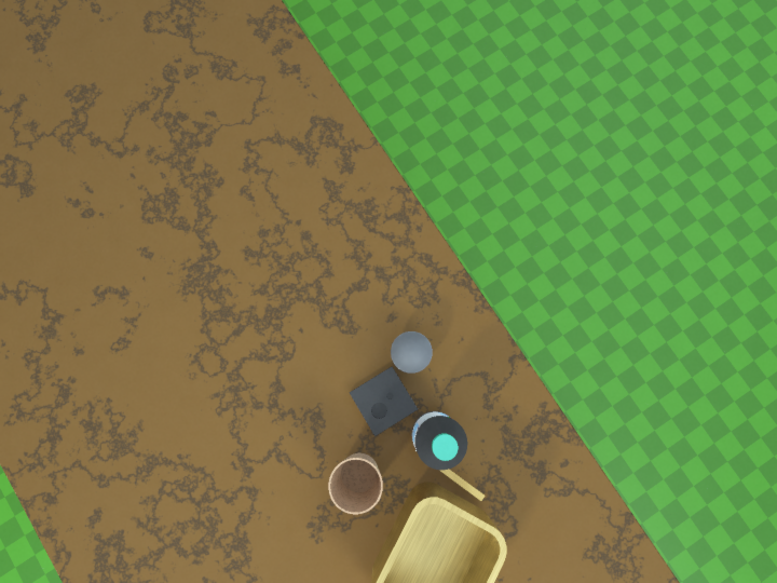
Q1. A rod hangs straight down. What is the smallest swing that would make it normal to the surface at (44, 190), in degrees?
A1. 0

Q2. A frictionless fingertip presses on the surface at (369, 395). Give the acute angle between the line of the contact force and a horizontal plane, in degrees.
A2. 90

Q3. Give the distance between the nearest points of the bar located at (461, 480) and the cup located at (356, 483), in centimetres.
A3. 8

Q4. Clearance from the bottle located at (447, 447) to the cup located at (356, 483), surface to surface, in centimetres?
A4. 5

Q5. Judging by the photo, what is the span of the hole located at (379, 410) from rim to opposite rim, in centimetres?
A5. 2

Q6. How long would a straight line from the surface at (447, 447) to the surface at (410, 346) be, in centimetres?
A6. 16

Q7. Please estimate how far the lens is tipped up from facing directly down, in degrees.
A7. 9

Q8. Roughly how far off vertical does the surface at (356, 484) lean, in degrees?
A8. 90

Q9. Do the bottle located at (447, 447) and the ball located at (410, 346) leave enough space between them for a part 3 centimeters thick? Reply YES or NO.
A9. YES.

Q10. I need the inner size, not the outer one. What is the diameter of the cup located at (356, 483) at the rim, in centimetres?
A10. 6

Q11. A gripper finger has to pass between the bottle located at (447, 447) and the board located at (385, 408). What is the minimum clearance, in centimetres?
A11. 1

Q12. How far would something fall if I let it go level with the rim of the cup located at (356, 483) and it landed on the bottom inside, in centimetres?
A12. 9

